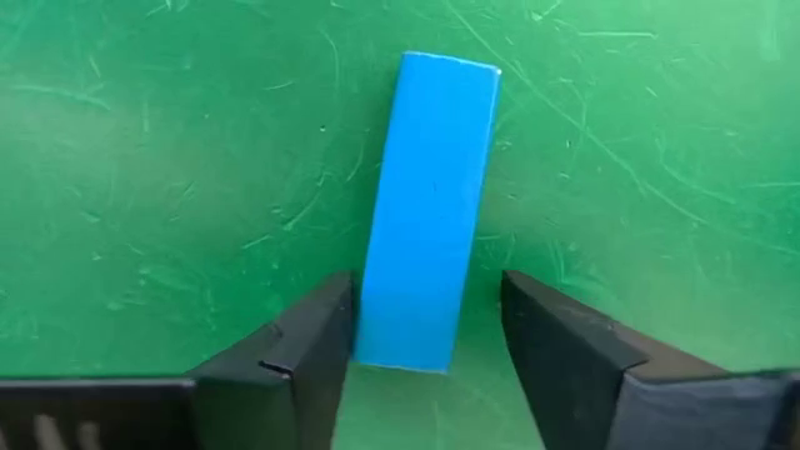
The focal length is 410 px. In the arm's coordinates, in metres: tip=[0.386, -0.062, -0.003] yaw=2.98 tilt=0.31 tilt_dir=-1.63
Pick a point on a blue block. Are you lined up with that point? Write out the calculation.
Blue block: pixel (430, 205)
Spot straight below the gripper: (436, 290)
Offset right in the image ≈ -0.003 m
Offset up in the image ≈ 0.023 m
Image right, in the arm's axes = (cos(yaw), sin(yaw)) = (cos(2.98), sin(2.98)) = (-0.987, 0.161)
Image up, in the arm's axes = (-sin(yaw), cos(yaw)) = (-0.161, -0.987)
Move = offset right · image right + offset up · image up = -0.003 · (-0.987, 0.161) + 0.023 · (-0.161, -0.987) = (-0.001, -0.023) m
Target = tip + move = (0.386, -0.062) + (-0.001, -0.023) = (0.385, -0.085) m
Distance to move = √((-0.001)² + (-0.023)²) = 0.023 m
Lined up (within 0.02 m)? 0.023 ≥ 0.02, so no
